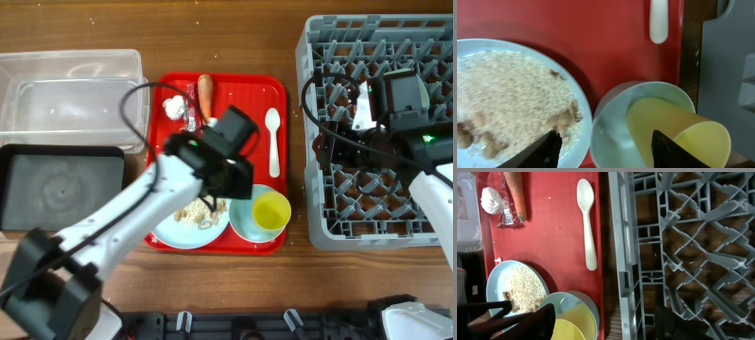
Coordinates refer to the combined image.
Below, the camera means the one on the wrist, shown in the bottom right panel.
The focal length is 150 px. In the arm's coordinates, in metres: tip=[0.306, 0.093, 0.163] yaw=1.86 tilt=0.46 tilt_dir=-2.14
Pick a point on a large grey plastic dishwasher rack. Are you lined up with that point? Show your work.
Large grey plastic dishwasher rack: at (680, 242)
Spot straight below the gripper: (627, 279)
Offset right in the picture ≈ 0.067 m
Offset up in the picture ≈ 0.045 m
Picture right, in the arm's axes = (cos(yaw), sin(yaw)) = (cos(1.86), sin(1.86)) = (-0.285, 0.958)
Picture up, in the arm's axes = (-sin(yaw), cos(yaw)) = (-0.958, -0.285)
Move = offset right × picture right + offset up × picture up = 0.067 × (-0.285, 0.958) + 0.045 × (-0.958, -0.285) = (-0.062, 0.051) m
New position = tip + move = (0.306, 0.093) + (-0.062, 0.051) = (0.244, 0.144) m
Distance to move = √((-0.062)² + 0.051²) = 0.080 m
Lined up (within 0.02 m)? 0.080 ≥ 0.02, so no
